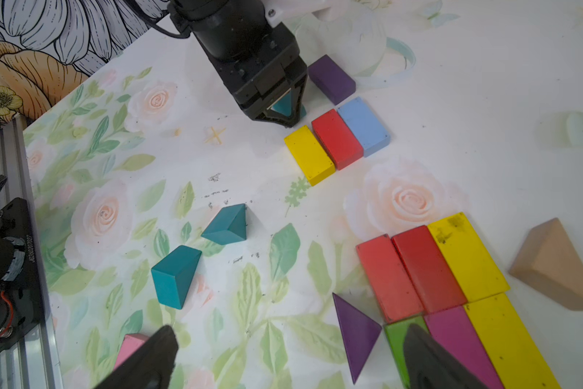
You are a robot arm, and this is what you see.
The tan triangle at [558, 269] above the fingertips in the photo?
Yes.
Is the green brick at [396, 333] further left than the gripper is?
No
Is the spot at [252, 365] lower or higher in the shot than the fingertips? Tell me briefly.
The spot at [252, 365] is lower in the shot.
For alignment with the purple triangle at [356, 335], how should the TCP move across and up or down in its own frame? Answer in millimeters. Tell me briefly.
Move the gripper 48 millimeters right and 76 millimeters down.
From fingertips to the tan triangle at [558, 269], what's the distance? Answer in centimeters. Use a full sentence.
From the end effector fingertips to the tan triangle at [558, 269] it is 19.1 centimeters.
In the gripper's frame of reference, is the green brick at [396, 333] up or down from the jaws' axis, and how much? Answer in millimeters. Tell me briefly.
Go 81 millimeters down.
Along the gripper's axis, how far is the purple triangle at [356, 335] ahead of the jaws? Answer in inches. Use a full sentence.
The forward distance from the fingertips along the tool axis to the purple triangle at [356, 335] is 2.1 inches.
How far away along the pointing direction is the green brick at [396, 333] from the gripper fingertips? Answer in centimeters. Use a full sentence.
The green brick at [396, 333] lies ahead of the gripper tips, along the gripper axis, by 5.9 centimeters.
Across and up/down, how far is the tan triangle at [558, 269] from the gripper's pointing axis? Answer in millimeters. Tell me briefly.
It's 178 millimeters right and 25 millimeters down.
